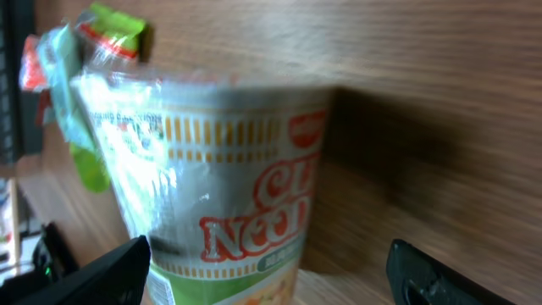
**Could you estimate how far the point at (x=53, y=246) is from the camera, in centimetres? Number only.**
49.0

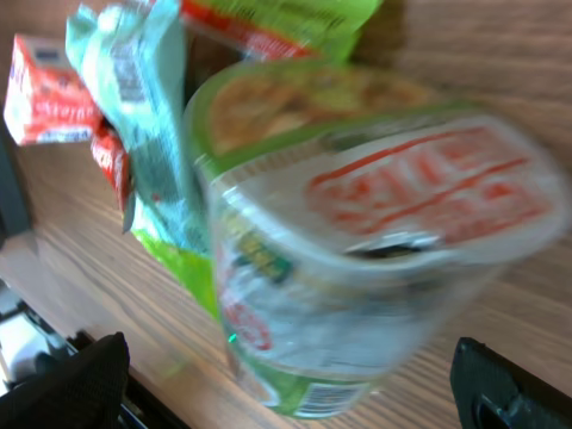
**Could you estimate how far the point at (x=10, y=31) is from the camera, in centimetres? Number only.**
32.6

